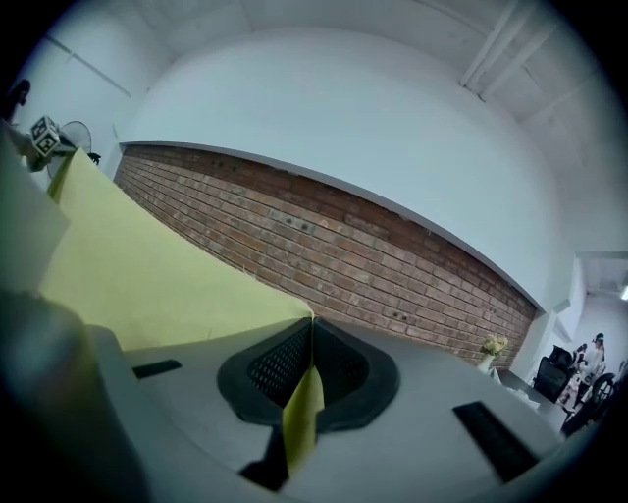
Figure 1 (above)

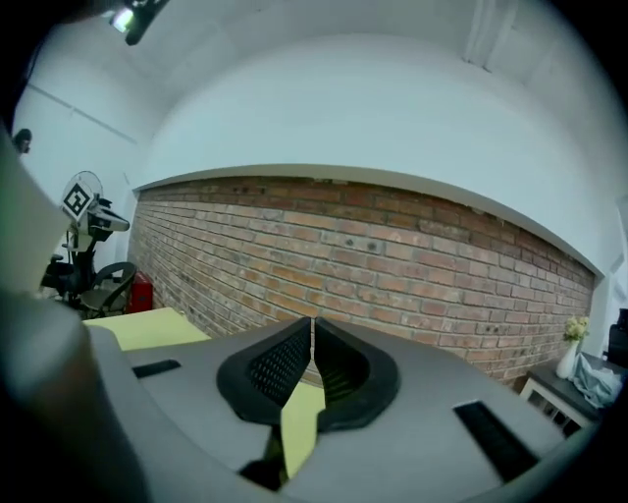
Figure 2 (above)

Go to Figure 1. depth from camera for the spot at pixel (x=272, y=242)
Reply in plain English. Somewhere near 73.1 centimetres.
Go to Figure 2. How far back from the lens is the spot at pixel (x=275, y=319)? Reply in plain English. The spot at pixel (x=275, y=319) sits about 59.0 centimetres away.
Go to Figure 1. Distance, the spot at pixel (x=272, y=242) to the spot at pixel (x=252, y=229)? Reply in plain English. The distance is about 13.1 centimetres.
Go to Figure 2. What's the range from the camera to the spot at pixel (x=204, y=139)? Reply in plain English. The depth is 67.4 centimetres.
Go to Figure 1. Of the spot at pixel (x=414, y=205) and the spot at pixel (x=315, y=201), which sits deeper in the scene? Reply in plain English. I think the spot at pixel (x=315, y=201).
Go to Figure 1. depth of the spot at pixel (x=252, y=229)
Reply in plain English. Somewhere near 74.1 centimetres.
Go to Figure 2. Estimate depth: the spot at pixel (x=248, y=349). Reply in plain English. I'd say 6.3 centimetres.
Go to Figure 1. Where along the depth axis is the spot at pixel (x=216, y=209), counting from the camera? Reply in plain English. Looks like 76.3 centimetres.
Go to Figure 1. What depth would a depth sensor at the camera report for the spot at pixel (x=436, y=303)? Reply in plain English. That's 64.9 centimetres.
